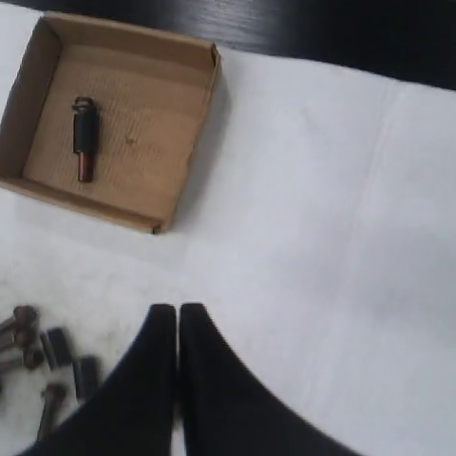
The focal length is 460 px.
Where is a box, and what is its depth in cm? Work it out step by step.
Pixel: (73, 201)
Endpoints: (75, 210), (132, 26)
Size in the image = √((132 − 75)² + (210 − 26)²) = 193 px
Physical size ≈ 15.5 cm
Depth = focal length × physical size / size in the image = 460 × 15.5 / 193 = 36.9 cm
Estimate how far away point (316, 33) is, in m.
0.379
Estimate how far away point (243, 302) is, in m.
0.371
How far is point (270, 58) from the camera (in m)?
0.389
